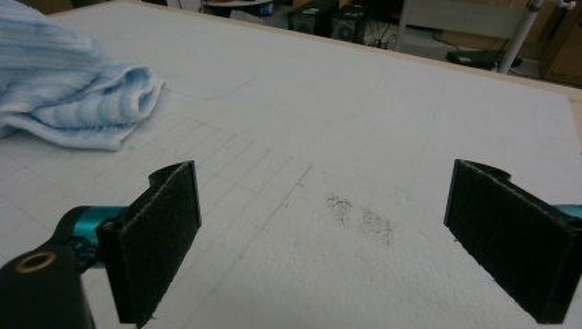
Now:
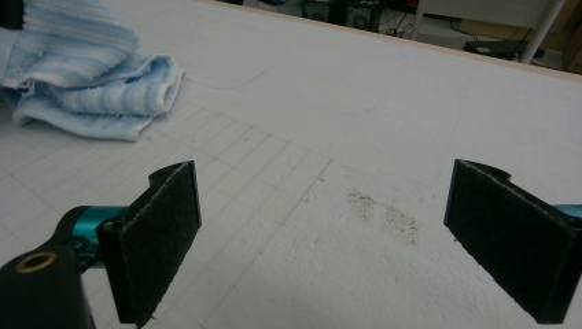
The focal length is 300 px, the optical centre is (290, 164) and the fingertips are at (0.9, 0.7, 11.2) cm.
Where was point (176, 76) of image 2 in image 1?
[154, 85]
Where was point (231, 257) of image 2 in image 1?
[211, 261]
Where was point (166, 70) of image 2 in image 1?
[145, 81]
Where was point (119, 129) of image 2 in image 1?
[101, 139]
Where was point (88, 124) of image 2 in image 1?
[69, 135]
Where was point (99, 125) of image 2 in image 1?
[80, 136]
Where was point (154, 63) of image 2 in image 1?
[131, 74]
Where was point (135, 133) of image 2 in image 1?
[117, 143]
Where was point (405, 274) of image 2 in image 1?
[380, 274]
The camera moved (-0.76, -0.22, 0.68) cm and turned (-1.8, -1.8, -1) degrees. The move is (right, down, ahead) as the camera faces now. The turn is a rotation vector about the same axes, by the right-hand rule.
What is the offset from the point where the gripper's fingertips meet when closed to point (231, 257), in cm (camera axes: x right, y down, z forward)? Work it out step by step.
Same point in image 1: (211, 261)
Lens distortion: small
Corrected for the turn = (211, 261) rotated by (1.8, 1.8, 1) degrees = (220, 249)
Shift in x = 220 - 231 = -11 px
Pixels from centre = 220 - 290 = -70 px
Depth = (focal length · move right - pixels from centre · move ahead) / shift = (300 · (-0.76) - (-70) · 0.68) / (-11) = (-228 - (-47.6)) / (-11) = -180.4 / (-11) = 16.4 cm
Right of the camera = (x - centre x) · depth / focal length = (231 - 290) · 16.4 / 300 = -3.2 cm
Down from the camera = (y - centre y) · depth / focal length = (257 - 164) · 16.4 / 300 = 5.1 cm
Offset = (right, down, depth) - fingertips = (-3.2, 5.1, 16.4) - (0.9, 0.7, 11.2) = (-4.1, 4.4, 5.2) cm
Between the fingers? no
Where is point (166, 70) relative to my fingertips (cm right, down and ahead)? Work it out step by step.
Same point in image 1: (145, 81)
Lens distortion: small
Corrected for the turn = (145, 81) rotated by (1.8, 1.8, 1) degrees = (157, 70)
Shift in x = 157 - 166 = -9 px, too small to triangulate
Depth by eye ≈ 29.1 cm
Right of the camera = (x - centre x) · depth / focal length = (166 - 290) · 29.1 / 300 = -12.0 cm
Down from the camera = (y - centre y) · depth / focal length = (70 - 164) · 29.1 / 300 = -9.1 cm
Offset = (right, down, depth) - fingertips = (-12.0, -9.1, 29.1) - (0.9, 0.7, 11.2) = (-12.9, -9.8, 17.9) cm
Between the fingers? no
